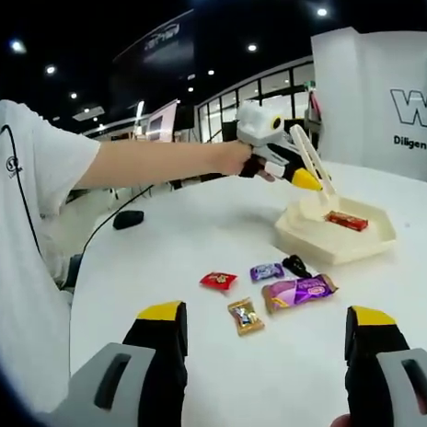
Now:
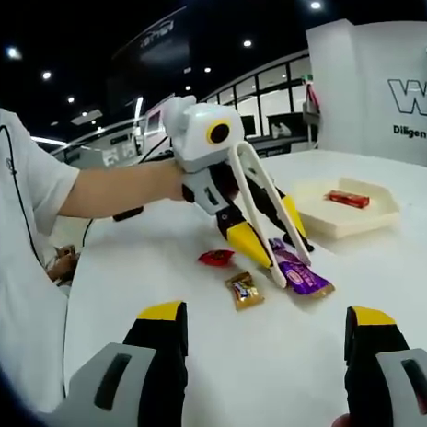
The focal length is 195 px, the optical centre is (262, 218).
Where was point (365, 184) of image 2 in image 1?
[365, 205]
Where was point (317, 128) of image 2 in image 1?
[318, 136]
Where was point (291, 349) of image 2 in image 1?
[287, 372]
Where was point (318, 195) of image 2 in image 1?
[318, 216]
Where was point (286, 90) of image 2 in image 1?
[288, 96]
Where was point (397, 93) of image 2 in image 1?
[399, 103]
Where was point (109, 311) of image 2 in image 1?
[115, 329]
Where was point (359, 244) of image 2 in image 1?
[355, 270]
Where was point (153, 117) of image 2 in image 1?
[155, 120]
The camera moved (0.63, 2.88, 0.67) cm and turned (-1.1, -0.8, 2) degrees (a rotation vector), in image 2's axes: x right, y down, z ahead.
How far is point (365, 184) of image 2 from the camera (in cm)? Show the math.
Same point in image 1: (365, 205)
Lens distortion: too large to triangulate
Depth by eye ≈ 34.6 cm
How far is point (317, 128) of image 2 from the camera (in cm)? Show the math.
Same point in image 1: (318, 136)
Lens distortion: too large to triangulate
Depth by eye ≈ 248.3 cm
